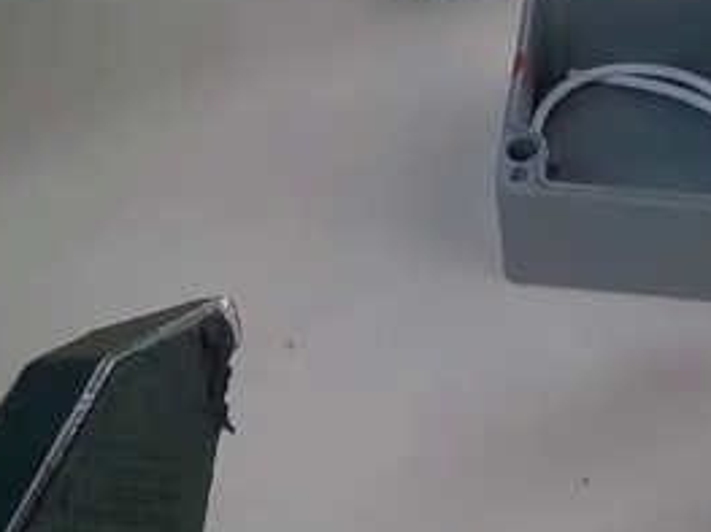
Pixel (187, 271) is at a depth of 11.4 inches.
In the depth comparison of pixel (212, 328) and pixel (439, 287), the closer one is pixel (212, 328).
From where the picture was taken, pixel (141, 436) is about 3.3 inches away.
Pixel (131, 422) appears at a camera distance of 3.2 inches.
The camera is separated from pixel (150, 41) by 13.3 inches.
